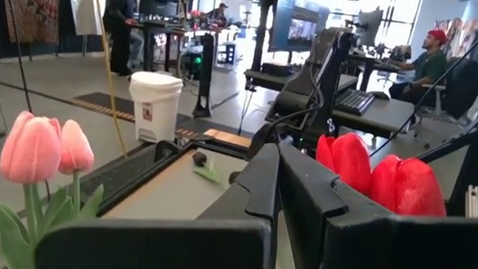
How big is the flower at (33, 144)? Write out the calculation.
Actual size ≈ 4.4 cm
Endpoints: (23, 182), (41, 117)
Size in the image = √((41 − 23)² + (182 − 117)²) = 67 px
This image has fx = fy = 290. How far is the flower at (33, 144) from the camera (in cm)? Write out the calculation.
Distance from the camera = focal length × actual size ÷ size in the image = 290 × 4.4 ÷ 67 = 19.0 cm
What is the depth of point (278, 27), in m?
1.357
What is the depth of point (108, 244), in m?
0.034
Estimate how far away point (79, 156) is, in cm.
25.2
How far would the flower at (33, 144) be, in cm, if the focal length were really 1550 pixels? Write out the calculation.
Distance from the camera = focal length × actual size ÷ size in the image = 1550 × 4.4 ÷ 67 = 101.8 cm
